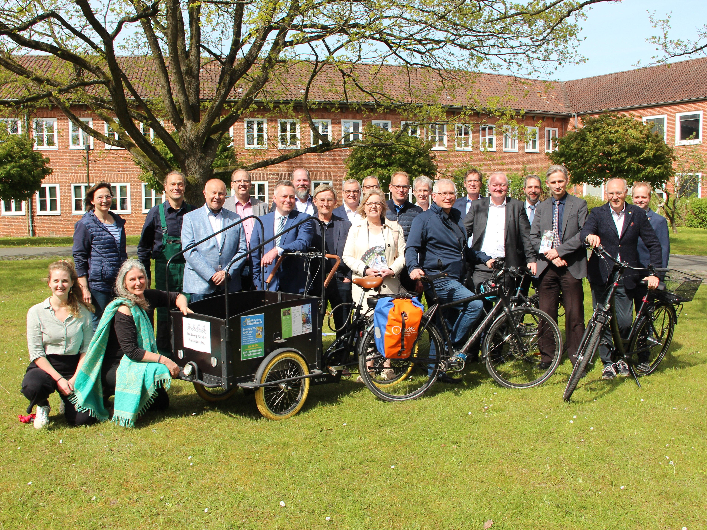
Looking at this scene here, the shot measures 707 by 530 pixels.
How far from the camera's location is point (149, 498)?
3.58 m

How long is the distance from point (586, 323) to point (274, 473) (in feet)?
19.0

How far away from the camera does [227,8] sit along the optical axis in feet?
43.8

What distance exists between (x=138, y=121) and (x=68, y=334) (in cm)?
1125

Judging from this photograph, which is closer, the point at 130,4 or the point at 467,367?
the point at 467,367

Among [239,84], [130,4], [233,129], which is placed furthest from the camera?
[233,129]

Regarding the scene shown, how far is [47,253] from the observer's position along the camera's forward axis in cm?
2133

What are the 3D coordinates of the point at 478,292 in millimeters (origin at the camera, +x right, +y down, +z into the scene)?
(1314, 296, 6347)

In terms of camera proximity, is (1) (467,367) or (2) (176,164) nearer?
(1) (467,367)

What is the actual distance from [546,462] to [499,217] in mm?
2965

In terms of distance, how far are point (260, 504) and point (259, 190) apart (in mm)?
33982

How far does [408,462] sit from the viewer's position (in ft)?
13.4

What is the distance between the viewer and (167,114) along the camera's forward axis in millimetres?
14124

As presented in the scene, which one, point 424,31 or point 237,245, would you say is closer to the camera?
point 237,245

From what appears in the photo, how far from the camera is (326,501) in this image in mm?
3552

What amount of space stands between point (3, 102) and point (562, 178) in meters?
12.1

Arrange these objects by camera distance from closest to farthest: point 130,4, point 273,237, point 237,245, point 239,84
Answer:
point 273,237 → point 237,245 → point 130,4 → point 239,84

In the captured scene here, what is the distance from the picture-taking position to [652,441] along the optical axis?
445 cm

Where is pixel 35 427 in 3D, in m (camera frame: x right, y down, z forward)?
(-2.47, 1.26, 4.65)

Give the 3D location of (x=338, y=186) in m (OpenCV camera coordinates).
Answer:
(-0.97, -4.91, 37.68)

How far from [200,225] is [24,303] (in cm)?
656

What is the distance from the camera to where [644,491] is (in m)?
3.68

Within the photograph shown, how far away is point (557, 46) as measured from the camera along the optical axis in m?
12.8
